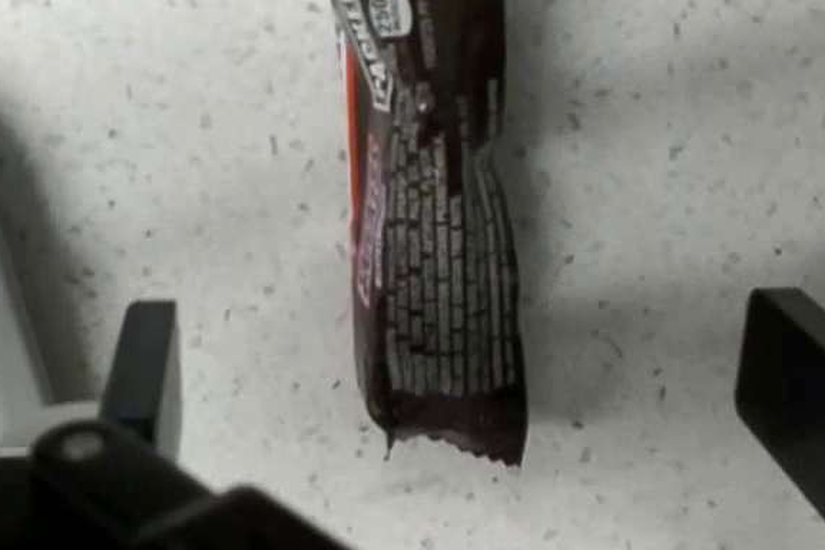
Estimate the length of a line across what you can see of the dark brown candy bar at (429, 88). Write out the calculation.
Actual span ≈ 2.8 cm
Endpoints: (346, 96), (506, 82)
Span in pixels = √((506 − 346)² + (96 − 82)²) = 161 px
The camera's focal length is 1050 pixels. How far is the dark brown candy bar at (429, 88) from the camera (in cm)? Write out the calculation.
Depth = focal length × actual span ÷ span in pixels = 1050 × 2.8 ÷ 161 = 18.3 cm
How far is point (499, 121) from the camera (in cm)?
18.2
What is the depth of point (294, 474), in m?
0.230
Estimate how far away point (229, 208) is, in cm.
21.6
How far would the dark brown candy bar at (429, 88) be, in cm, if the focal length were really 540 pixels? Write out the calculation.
Depth = focal length × actual span ÷ span in pixels = 540 × 2.8 ÷ 161 = 9.4 cm
